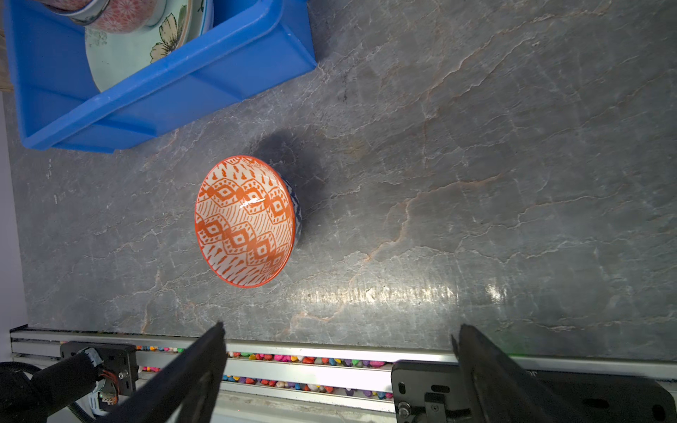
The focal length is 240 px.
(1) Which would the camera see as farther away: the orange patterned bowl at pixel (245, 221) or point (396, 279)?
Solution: The farther one is the orange patterned bowl at pixel (245, 221).
